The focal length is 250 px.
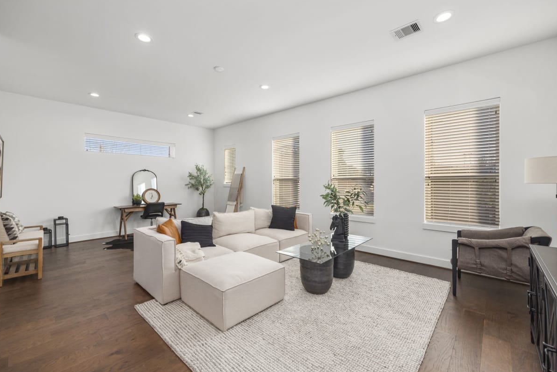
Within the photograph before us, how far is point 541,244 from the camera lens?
2.22m

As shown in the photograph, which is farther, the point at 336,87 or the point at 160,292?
the point at 336,87

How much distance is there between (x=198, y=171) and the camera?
696 cm

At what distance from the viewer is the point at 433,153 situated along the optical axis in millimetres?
3655

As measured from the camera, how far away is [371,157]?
4.30 meters

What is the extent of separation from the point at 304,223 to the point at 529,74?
3398mm

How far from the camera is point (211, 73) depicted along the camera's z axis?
366cm

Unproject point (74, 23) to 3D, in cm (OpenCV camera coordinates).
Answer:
(-201, -160, 246)

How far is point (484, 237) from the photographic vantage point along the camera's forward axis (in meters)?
2.91

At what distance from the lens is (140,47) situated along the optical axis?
9.56ft

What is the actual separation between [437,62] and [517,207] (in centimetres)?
204

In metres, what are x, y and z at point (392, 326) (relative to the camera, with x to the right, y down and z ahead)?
(0.95, 1.16, 2.14)

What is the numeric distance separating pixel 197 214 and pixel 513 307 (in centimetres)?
644

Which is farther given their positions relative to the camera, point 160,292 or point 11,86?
point 11,86

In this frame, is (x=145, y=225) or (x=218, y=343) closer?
(x=218, y=343)

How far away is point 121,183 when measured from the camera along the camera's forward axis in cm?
574

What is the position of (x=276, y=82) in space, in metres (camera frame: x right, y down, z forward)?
(-0.04, -1.64, 3.99)

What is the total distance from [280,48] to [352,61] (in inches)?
39.4

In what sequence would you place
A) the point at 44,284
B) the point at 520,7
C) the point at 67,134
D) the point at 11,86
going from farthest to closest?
1. the point at 67,134
2. the point at 11,86
3. the point at 44,284
4. the point at 520,7

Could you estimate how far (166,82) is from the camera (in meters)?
3.99

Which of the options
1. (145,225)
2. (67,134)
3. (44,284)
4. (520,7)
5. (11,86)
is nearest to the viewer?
(520,7)

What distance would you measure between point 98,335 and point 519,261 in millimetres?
3654

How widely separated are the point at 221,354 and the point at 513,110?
399cm
